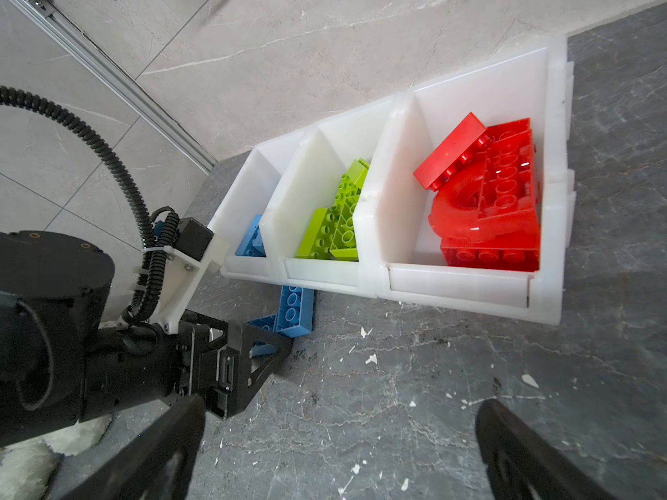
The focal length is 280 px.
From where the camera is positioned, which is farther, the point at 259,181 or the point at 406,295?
the point at 259,181

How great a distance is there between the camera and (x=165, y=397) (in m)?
0.233

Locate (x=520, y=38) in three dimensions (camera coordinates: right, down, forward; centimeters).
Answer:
(22.9, -24.1, 33.5)

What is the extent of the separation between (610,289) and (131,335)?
32.7cm

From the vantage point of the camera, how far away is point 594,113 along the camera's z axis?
234 millimetres

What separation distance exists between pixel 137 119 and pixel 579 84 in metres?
0.847

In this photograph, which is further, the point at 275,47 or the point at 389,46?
the point at 275,47

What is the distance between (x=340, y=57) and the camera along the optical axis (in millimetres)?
437

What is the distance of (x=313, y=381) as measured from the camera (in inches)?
10.21

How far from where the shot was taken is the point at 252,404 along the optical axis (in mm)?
285

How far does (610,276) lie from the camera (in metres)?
0.174

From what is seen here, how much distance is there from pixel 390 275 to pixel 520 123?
167 millimetres

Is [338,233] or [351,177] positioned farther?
[351,177]

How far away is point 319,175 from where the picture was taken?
33.6cm

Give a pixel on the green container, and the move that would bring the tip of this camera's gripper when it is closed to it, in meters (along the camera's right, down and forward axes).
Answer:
[322, 270], offset (-0.012, -0.033, 0.168)

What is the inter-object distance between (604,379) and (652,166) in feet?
0.484

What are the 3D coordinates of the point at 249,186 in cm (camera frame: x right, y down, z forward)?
(-11.9, -8.4, 40.2)

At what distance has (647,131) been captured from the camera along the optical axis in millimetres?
204
